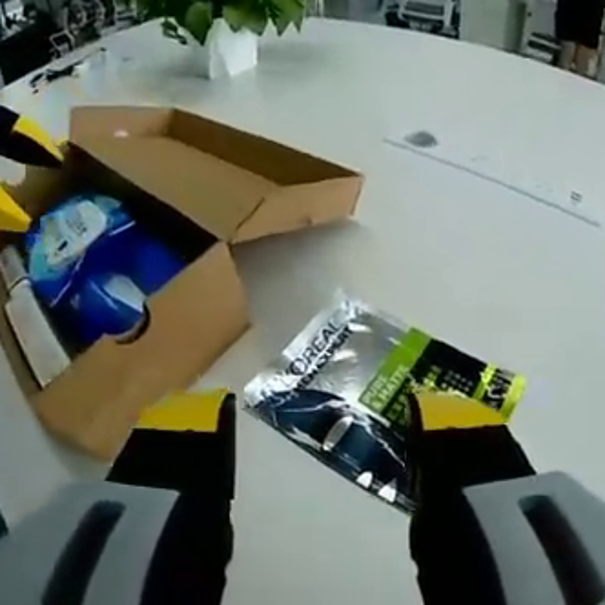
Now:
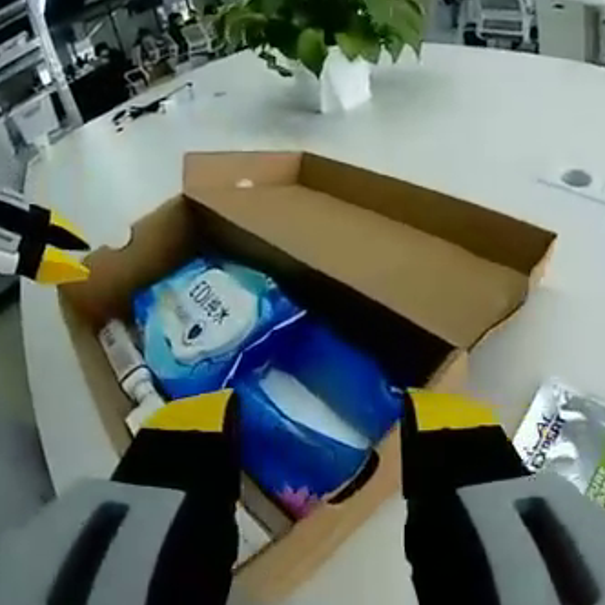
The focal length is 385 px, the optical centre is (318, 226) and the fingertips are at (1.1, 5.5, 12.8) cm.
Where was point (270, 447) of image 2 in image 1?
[95, 318]
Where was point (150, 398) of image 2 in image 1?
[25, 296]
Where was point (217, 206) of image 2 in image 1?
[92, 150]
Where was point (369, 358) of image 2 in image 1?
[178, 259]
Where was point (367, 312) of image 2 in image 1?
[181, 226]
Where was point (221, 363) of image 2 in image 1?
[75, 264]
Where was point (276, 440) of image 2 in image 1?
[99, 312]
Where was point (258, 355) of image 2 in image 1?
[99, 255]
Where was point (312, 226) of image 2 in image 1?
[163, 166]
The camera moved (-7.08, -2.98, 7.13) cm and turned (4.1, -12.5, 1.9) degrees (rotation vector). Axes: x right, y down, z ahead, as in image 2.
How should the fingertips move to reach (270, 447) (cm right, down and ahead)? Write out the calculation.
Match in image 1: (95, 318)
Lens distortion: too large to triangulate
Estimated depth ≈ 17.7 cm
Right of the camera ≈ -2.5 cm
Down from the camera ≈ 11.6 cm
From the fingertips = (right, down, depth) - fingertips = (-2.5, 11.6, 17.7) - (1.1, 5.5, 12.8) = (-3.6, 6.1, 4.9) cm
Between the fingers? no
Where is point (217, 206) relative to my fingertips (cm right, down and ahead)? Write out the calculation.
Match in image 1: (92, 150)
Lens distortion: too large to triangulate
Estimated depth ≈ 31.7 cm
Right of the camera ≈ -8.5 cm
Down from the camera ≈ -1.7 cm
From the fingertips = (right, down, depth) - fingertips = (-8.5, -1.7, 31.7) - (1.1, 5.5, 12.8) = (-9.6, -7.2, 18.9) cm
Between the fingers? no
